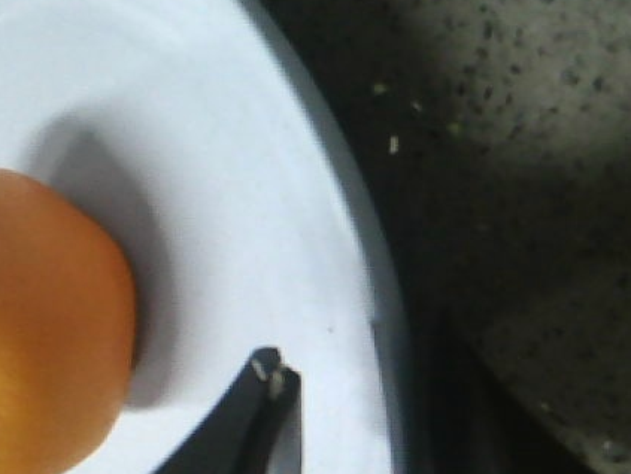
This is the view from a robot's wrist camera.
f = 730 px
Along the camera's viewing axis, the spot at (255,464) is 8.3 cm out.
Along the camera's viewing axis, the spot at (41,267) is 15.4 cm out.
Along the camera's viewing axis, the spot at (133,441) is 20.3 cm out.
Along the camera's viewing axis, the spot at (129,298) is 17.3 cm out.
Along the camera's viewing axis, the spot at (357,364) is 14.3 cm out.
